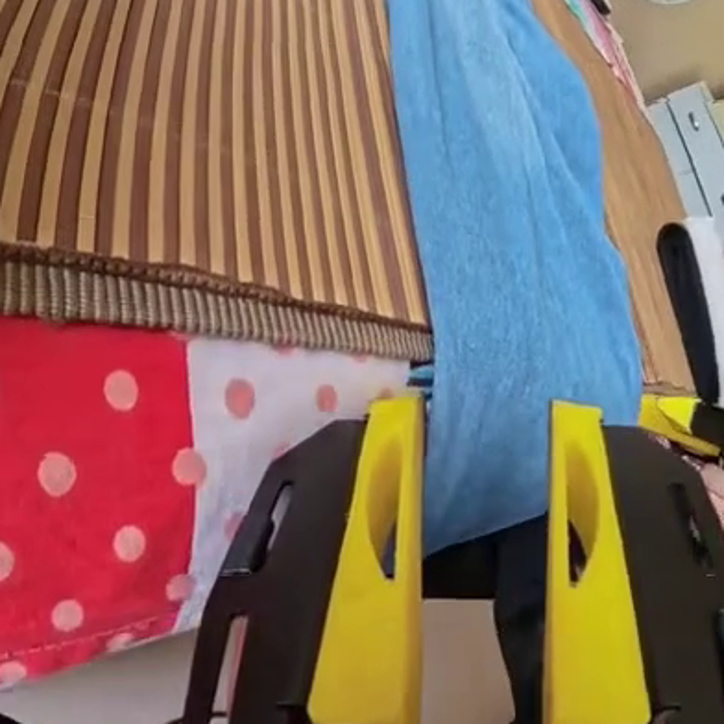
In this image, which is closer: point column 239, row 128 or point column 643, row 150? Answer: point column 239, row 128
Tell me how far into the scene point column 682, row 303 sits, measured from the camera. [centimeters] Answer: Somewhere near 83cm.
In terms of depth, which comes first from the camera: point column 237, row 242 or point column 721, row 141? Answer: Point column 237, row 242 is closer to the camera.
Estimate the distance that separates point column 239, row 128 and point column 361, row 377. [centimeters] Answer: I get 9cm.
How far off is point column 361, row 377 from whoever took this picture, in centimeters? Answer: Maybe 18cm.
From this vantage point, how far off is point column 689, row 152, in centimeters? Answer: About 204cm.
